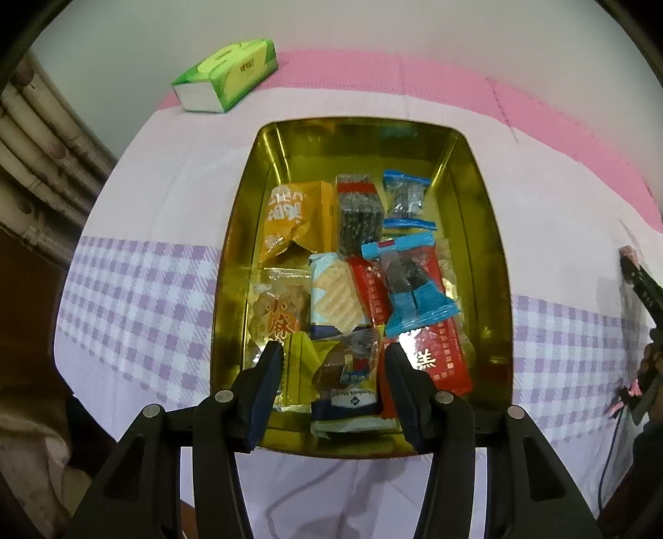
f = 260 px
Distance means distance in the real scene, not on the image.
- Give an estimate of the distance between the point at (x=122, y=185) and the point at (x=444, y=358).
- 16.0 inches
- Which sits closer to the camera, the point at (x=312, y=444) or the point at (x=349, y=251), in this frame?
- the point at (x=312, y=444)
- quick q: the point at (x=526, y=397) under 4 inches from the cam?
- no
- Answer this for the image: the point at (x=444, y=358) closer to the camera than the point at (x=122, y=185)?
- yes
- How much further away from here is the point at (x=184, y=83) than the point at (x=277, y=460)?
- 2.8 inches
